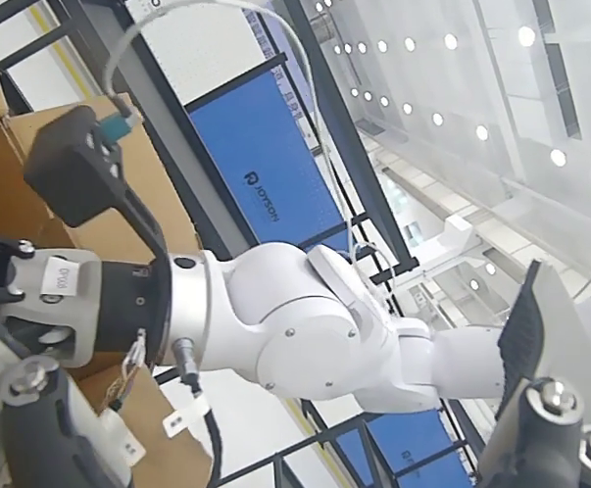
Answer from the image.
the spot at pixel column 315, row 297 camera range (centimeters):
30
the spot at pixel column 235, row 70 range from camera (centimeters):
279
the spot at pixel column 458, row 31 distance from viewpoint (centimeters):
559
